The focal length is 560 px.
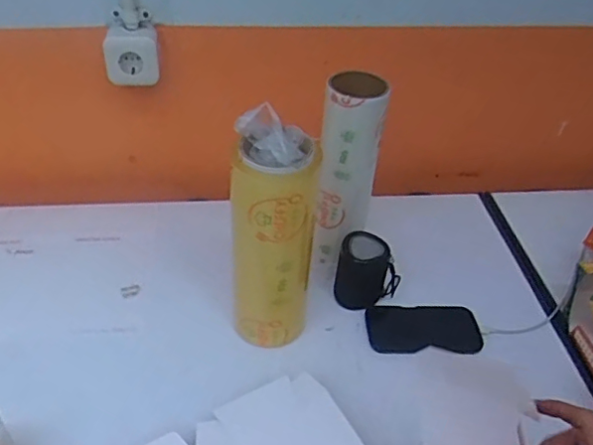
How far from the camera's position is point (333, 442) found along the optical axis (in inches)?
26.53

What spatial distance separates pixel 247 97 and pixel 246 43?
109 mm

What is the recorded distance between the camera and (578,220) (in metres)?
1.180

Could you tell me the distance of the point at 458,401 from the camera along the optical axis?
31.07 inches

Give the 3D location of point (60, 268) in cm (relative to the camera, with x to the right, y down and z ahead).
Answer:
(-39.4, 7.7, 91.3)

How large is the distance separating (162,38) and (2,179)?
0.438 m

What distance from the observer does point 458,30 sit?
36.26 inches

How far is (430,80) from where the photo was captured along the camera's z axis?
0.997m

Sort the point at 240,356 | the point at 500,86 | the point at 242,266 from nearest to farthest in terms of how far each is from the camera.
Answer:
the point at 242,266
the point at 240,356
the point at 500,86

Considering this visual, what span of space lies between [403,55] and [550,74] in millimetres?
397

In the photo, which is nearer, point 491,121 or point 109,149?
point 109,149

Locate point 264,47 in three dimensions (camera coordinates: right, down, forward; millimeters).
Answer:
(-52, -283, 899)

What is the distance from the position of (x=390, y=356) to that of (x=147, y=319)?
37.0cm

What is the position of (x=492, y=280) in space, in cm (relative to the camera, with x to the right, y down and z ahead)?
(32.9, 9.8, 95.8)

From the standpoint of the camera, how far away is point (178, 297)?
2.839 ft

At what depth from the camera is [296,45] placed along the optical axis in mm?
892

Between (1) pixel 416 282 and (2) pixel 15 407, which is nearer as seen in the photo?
(2) pixel 15 407

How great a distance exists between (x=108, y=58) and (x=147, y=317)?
0.418m

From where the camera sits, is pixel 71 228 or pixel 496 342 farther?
pixel 71 228

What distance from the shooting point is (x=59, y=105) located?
962 mm

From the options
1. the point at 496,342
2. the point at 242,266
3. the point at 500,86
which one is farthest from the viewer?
the point at 500,86

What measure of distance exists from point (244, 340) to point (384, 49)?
519 mm

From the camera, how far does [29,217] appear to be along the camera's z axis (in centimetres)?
99.0
